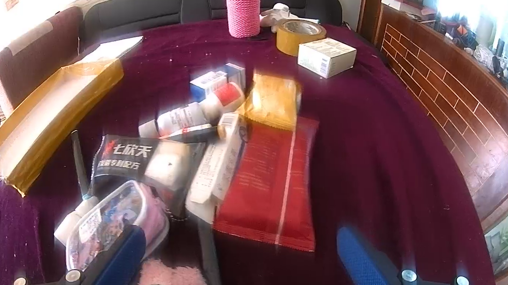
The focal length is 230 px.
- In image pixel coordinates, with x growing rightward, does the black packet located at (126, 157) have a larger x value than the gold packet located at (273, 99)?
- no
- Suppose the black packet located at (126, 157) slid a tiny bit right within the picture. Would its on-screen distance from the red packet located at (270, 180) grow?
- no
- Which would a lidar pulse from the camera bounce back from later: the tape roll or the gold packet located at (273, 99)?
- the tape roll
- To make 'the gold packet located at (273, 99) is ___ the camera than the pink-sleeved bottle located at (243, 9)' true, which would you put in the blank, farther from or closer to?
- closer to
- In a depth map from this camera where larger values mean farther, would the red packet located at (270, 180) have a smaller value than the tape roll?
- yes
